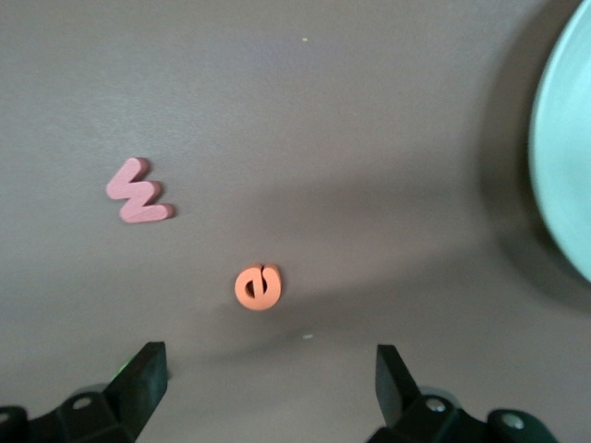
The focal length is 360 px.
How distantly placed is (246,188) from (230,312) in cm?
7.2

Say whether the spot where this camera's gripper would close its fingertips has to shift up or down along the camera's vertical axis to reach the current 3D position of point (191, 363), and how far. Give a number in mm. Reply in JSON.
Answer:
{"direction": "down", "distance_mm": 24}

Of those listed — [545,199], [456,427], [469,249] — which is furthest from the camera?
[469,249]

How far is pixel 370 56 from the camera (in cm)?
18.3

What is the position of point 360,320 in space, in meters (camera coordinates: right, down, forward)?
(0.036, 0.057, 0.208)

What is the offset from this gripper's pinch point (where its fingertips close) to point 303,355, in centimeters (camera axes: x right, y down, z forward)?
(1.4, 1.9, 4.8)

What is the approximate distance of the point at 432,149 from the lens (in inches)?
7.50

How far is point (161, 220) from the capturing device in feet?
0.65

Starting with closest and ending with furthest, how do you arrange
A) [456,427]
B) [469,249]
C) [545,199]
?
[456,427], [545,199], [469,249]

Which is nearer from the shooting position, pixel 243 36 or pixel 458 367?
pixel 243 36

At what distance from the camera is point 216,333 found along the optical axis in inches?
8.25

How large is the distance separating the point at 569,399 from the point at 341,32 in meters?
0.25

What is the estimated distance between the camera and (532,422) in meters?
0.10

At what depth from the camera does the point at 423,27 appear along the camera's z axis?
18.0 cm

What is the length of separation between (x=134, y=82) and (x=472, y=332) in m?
0.23

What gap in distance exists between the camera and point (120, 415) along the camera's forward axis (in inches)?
4.42

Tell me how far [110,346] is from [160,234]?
77mm

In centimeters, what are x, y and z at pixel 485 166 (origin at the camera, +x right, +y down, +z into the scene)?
(10.1, -3.0, 19.2)

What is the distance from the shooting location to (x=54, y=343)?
0.21 meters

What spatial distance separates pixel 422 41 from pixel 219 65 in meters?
0.10

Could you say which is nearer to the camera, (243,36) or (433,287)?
(243,36)

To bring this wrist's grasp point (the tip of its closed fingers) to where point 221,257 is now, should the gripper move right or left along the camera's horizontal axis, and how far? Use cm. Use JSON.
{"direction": "left", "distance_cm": 3.2}

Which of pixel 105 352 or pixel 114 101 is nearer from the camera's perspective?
pixel 114 101

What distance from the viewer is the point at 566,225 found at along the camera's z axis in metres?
0.18

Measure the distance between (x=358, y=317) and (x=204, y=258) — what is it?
0.10 metres

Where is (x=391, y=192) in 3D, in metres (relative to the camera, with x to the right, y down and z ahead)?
(0.051, -0.017, 0.195)

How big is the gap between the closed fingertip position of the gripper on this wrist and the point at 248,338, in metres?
0.05
